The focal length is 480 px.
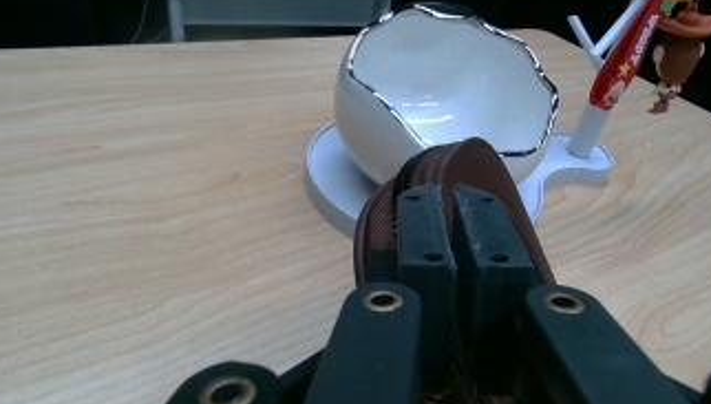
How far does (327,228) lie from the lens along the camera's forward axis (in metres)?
0.299

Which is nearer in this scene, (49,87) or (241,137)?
(241,137)

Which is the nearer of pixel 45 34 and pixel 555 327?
pixel 555 327

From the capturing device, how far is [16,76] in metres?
0.400

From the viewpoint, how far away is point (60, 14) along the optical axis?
1.471 m

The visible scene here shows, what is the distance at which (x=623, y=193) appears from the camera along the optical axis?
1.215 feet

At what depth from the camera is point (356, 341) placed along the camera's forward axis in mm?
64

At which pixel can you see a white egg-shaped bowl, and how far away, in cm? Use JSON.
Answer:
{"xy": [438, 89], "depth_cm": 34.0}

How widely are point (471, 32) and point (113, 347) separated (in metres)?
0.269

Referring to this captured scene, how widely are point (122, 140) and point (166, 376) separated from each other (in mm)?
197

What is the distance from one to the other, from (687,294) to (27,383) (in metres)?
0.350

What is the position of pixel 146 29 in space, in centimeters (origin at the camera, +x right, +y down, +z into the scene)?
(-79.0, -65.7, 189.1)

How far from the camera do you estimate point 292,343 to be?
23.2cm

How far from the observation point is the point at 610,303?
10.69 inches

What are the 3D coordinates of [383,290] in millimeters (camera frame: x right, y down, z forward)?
(4, 14, 74)

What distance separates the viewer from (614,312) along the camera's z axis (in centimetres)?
26.6

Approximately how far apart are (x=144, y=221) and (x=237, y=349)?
0.105 m

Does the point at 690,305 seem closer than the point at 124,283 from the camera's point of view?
No
